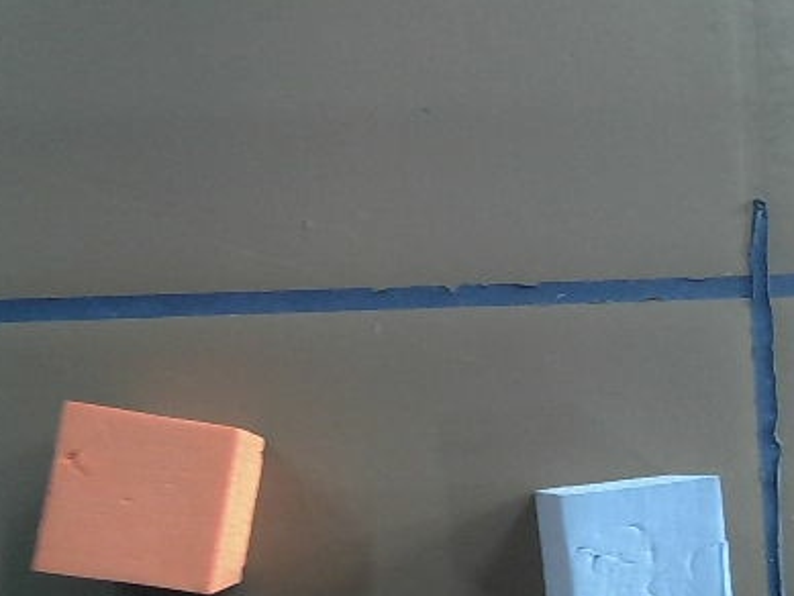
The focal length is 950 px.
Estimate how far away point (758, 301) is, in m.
0.410
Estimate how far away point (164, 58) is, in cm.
40.3
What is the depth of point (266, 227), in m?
0.401
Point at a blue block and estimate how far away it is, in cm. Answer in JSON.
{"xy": [635, 550], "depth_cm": 34.0}
